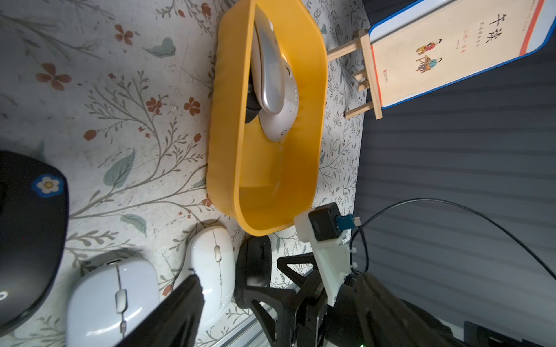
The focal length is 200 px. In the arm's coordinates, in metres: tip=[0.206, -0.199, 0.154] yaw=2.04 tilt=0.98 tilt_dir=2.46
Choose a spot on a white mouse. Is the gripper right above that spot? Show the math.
White mouse: pixel (209, 253)
Going straight down, the gripper lands at: (153, 221)
Offset right in the picture ~ 0.040 m
Offset up in the picture ~ -0.040 m
Picture right, in the arm's axes = (cos(yaw), sin(yaw)) = (cos(2.04), sin(2.04)) = (-0.452, 0.892)
Picture up, in the arm's axes = (-sin(yaw), cos(yaw)) = (-0.892, -0.452)
Move = offset right * picture right + offset up * picture up = 0.040 * (-0.452, 0.892) + (-0.040) * (-0.892, -0.452) = (0.018, 0.054) m
Target = tip + move = (0.206, -0.199) + (0.018, 0.054) = (0.224, -0.145) m
Length of the move = sqrt(0.018**2 + 0.054**2) = 0.057 m
Lined up (within 0.02 m)? 0.057 >= 0.02, so no
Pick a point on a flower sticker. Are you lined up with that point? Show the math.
Flower sticker: pixel (47, 184)
Going straight down, the gripper lands at: (153, 221)
Offset right in the picture ~ -0.060 m
Offset up in the picture ~ 0.043 m
Picture right, in the arm's axes = (cos(yaw), sin(yaw)) = (cos(2.04), sin(2.04)) = (-0.452, 0.892)
Picture up, in the arm's axes = (-sin(yaw), cos(yaw)) = (-0.892, -0.452)
Move = offset right * picture right + offset up * picture up = -0.060 * (-0.452, 0.892) + 0.043 * (-0.892, -0.452) = (-0.011, -0.073) m
Target = tip + move = (0.206, -0.199) + (-0.011, -0.073) = (0.195, -0.272) m
Length of the move = sqrt((-0.011)**2 + (-0.073)**2) = 0.074 m
Lined up (within 0.02 m)? 0.074 >= 0.02, so no
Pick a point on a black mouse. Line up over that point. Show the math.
Black mouse: pixel (253, 266)
Going straight down, the gripper lands at: (153, 221)
Offset right in the picture ~ 0.106 m
Offset up in the picture ~ -0.085 m
Picture right, in the arm's axes = (cos(yaw), sin(yaw)) = (cos(2.04), sin(2.04)) = (-0.452, 0.892)
Picture up, in the arm's axes = (-sin(yaw), cos(yaw)) = (-0.892, -0.452)
Move = offset right * picture right + offset up * picture up = 0.106 * (-0.452, 0.892) + (-0.085) * (-0.892, -0.452) = (0.028, 0.133) m
Target = tip + move = (0.206, -0.199) + (0.028, 0.133) = (0.234, -0.066) m
Length of the move = sqrt(0.028**2 + 0.133**2) = 0.136 m
Lined up to begin with (within 0.02 m)? 0.136 >= 0.02, so no
